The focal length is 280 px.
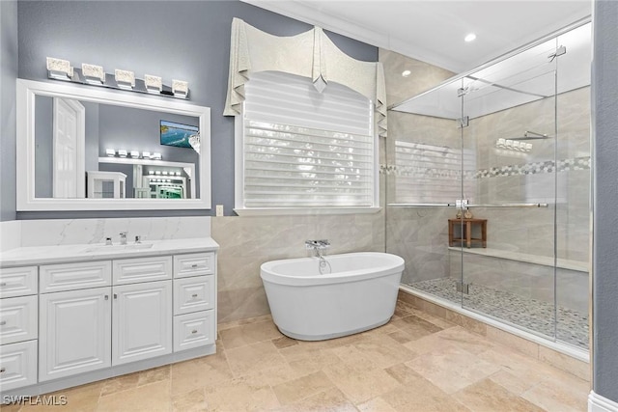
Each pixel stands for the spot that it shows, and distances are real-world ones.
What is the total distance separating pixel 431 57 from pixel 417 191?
6.04 ft

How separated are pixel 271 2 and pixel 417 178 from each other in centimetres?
253

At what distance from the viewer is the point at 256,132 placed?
2.78 metres

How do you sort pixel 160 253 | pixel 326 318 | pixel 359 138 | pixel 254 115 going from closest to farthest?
pixel 160 253
pixel 326 318
pixel 254 115
pixel 359 138

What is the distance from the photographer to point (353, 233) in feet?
10.8

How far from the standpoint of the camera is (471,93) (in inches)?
121

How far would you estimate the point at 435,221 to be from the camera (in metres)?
3.56

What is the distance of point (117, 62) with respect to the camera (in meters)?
2.29

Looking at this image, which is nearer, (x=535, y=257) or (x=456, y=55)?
(x=535, y=257)

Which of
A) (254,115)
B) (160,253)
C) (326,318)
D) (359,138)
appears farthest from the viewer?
(359,138)

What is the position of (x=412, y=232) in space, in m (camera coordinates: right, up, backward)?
(1.32, -0.33, -3.58)

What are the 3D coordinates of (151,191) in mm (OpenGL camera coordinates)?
(-1337, 123, -2393)

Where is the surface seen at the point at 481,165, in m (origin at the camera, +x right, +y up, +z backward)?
(2.02, 0.47, -3.30)

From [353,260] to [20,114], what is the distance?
3036 millimetres

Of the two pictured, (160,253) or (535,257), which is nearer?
(160,253)

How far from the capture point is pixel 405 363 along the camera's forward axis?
2.01 meters

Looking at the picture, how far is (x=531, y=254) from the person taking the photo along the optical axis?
3148mm

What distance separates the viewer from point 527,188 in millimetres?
3150

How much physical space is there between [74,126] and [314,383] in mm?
2548

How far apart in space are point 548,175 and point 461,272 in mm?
1375

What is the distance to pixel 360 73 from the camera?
3.21 m

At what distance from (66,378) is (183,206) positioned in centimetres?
135
